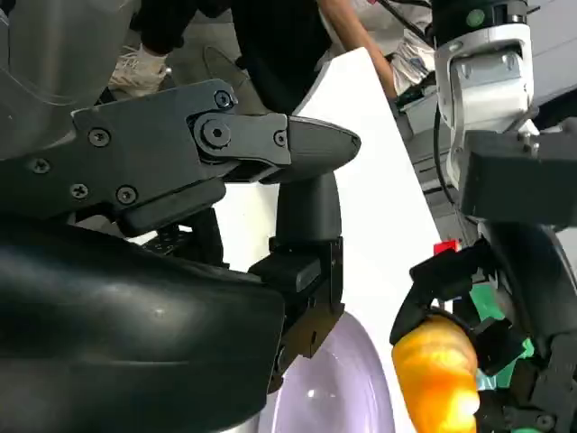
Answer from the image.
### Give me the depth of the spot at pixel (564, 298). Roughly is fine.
Around 17 cm.

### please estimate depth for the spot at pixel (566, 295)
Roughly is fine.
Around 17 cm.

